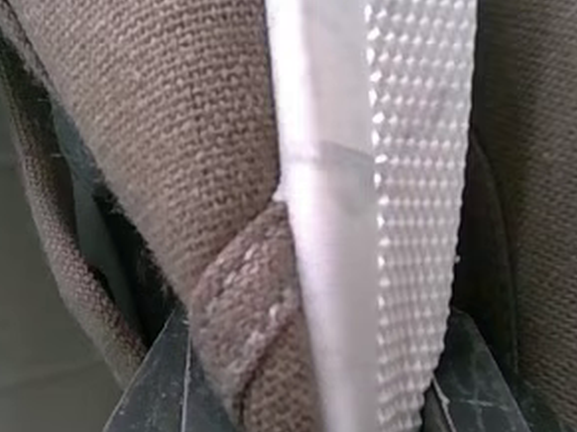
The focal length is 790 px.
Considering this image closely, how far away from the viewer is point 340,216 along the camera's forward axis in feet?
0.201

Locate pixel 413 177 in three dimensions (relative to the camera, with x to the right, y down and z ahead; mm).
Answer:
(10, -3, 64)

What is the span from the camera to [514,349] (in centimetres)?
8.4

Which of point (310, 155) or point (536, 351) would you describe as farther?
point (536, 351)

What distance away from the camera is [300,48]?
62mm

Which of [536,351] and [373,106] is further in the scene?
[536,351]

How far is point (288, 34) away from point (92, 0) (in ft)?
0.065

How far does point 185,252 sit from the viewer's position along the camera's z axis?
6.3 centimetres

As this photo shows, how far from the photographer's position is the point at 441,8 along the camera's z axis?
0.216ft

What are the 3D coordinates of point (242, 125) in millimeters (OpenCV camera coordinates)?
(-4, -7, 64)

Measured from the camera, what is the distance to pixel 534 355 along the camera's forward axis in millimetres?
83

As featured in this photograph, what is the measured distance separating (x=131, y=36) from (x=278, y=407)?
3.4cm

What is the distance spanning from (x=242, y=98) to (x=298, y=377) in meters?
0.023

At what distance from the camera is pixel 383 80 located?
0.063 m

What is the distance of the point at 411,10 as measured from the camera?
64 mm

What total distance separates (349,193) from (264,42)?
0.55 inches

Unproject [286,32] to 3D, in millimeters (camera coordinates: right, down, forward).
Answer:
(0, -14, 62)

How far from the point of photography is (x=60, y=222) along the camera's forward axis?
0.098 m
